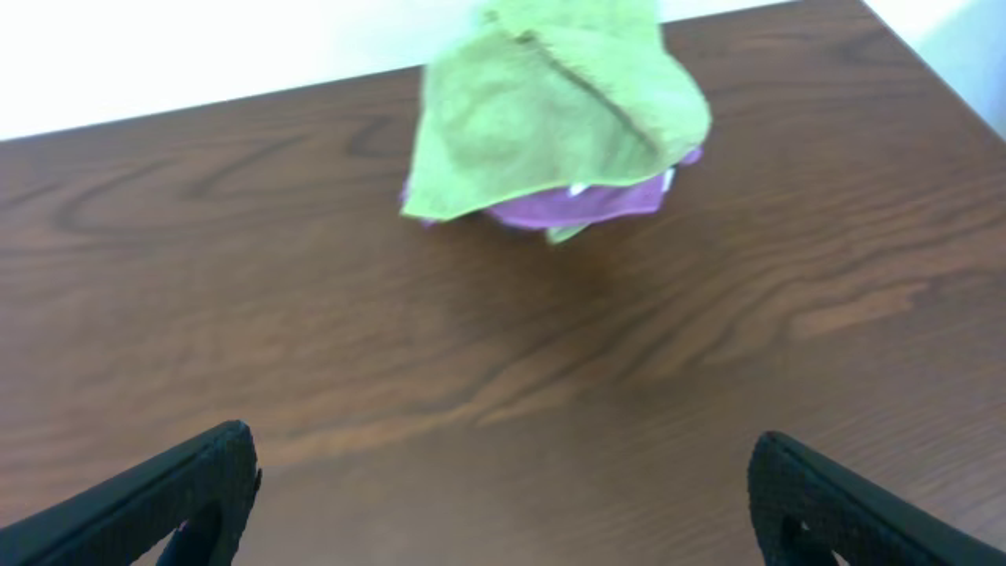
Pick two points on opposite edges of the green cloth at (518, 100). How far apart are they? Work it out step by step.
True span ≈ 18.4 cm
Edges: (421, 119), (682, 69)
Span in the image = √((682 - 421)² + (119 - 69)²) = 266 px
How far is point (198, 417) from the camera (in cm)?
33.3
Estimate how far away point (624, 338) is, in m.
0.356
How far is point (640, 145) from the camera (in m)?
0.318
